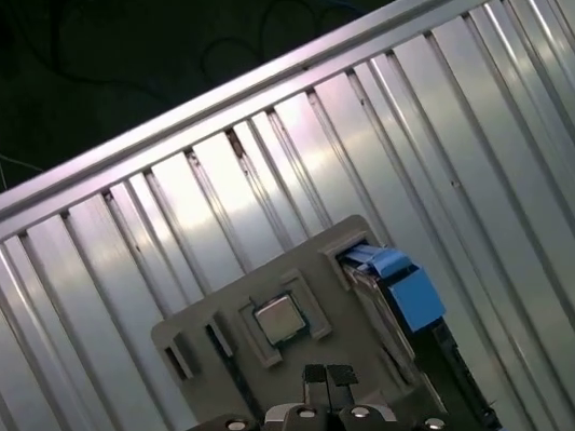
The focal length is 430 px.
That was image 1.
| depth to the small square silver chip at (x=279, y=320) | 0.350 m |
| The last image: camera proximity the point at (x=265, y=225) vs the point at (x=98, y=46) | the point at (x=265, y=225) |
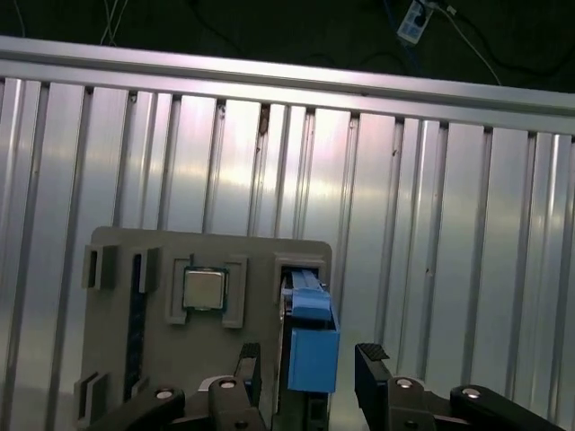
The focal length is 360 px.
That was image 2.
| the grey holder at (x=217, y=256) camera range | 0.303 m |
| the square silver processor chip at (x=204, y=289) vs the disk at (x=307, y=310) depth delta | 0.140 m |
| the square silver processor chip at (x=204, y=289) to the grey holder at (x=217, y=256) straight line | 0.030 m |
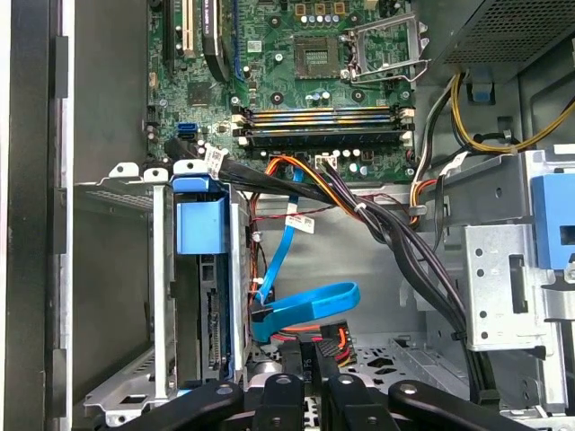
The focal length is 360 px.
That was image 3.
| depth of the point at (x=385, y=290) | 0.333 m |
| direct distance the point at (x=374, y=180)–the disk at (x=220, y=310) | 0.199 m |
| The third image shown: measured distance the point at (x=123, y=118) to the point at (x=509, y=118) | 0.344 m |
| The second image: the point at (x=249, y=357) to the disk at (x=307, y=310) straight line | 0.031 m |
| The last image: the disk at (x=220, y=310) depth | 0.185 m |
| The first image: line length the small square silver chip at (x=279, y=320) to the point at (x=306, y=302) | 0.027 m |
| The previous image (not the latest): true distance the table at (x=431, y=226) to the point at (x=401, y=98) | 0.120 m |
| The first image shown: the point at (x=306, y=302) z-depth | 0.355 m |
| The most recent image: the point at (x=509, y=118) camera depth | 0.336 m |
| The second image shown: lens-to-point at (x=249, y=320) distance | 0.301 m |
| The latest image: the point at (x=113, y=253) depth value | 0.258 m |
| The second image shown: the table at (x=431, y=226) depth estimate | 0.316 m |
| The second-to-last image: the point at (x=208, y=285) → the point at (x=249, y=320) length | 0.047 m |
